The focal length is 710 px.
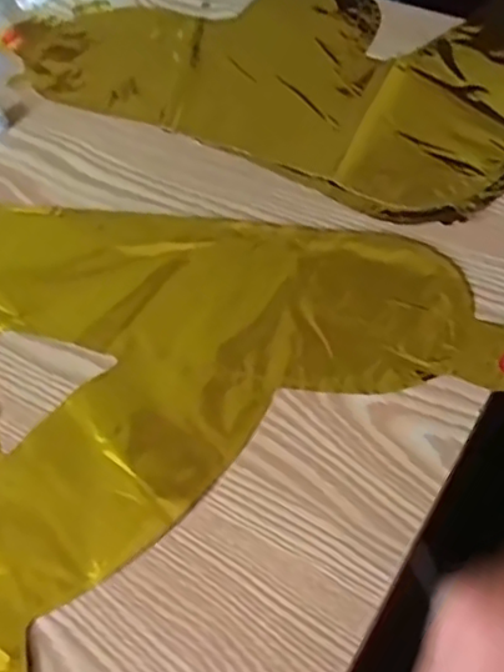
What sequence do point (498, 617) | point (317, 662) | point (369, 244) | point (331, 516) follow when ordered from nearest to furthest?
point (498, 617) < point (317, 662) < point (331, 516) < point (369, 244)

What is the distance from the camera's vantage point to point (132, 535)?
344 millimetres

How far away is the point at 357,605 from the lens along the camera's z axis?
1.014 ft

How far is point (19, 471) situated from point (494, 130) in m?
0.35

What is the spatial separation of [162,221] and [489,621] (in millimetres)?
328

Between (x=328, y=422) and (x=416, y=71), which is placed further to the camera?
(x=416, y=71)

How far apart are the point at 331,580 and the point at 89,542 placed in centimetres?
11.7

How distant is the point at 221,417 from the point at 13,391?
11.9 centimetres

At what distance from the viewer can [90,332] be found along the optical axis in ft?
1.36

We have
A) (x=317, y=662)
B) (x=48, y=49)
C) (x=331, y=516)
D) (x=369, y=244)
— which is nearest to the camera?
(x=317, y=662)

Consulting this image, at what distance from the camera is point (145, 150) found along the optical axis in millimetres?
496

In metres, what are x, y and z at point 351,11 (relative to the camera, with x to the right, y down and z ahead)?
(0.076, -0.245, 0.548)

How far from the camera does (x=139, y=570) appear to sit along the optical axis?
336 mm

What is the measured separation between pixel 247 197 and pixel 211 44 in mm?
165

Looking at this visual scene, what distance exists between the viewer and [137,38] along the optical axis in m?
0.57

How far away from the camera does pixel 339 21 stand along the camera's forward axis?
54.3 cm

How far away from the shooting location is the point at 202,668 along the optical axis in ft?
1.01

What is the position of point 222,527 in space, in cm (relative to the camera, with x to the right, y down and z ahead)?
(-1.4, 9.2, 34.1)

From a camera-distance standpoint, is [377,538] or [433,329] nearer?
[377,538]

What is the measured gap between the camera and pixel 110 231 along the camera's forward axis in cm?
45.6

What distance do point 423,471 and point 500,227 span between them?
0.16 meters

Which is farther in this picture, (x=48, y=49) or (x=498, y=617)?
(x=48, y=49)

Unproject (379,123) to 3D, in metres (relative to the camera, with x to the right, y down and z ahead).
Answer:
(0.086, -0.142, 0.478)
